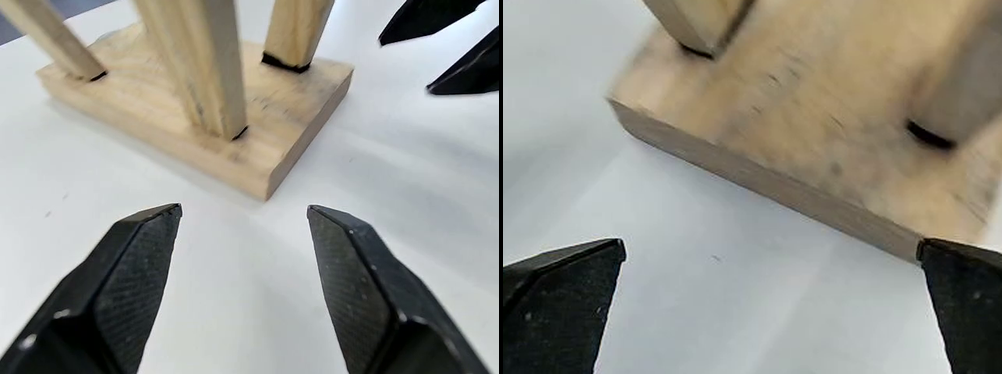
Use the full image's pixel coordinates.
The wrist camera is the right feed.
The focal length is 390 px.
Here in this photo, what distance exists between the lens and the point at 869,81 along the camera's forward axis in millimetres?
144

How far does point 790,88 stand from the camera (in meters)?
0.148

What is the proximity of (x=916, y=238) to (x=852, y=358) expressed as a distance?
46 millimetres

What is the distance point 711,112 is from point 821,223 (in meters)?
0.058

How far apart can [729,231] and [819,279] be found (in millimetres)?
41

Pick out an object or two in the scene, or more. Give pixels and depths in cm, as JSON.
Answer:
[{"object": "board", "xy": [845, 60], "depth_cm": 14.9}]

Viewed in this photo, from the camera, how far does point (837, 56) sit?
150 mm

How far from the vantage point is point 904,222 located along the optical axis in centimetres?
12.0

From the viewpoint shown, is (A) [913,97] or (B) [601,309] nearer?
(B) [601,309]

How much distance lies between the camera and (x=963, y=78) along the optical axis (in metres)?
0.101

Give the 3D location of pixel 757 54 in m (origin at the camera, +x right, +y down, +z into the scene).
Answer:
(0.002, -0.050, 0.157)

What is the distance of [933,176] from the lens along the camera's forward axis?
0.124 meters

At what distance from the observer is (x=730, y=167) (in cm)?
15.4

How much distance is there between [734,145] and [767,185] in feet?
0.066

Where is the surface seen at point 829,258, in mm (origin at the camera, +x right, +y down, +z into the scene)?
(29, 27, 145)

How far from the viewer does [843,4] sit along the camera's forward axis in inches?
6.34

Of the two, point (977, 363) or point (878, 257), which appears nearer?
point (977, 363)

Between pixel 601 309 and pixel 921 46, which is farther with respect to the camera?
pixel 921 46
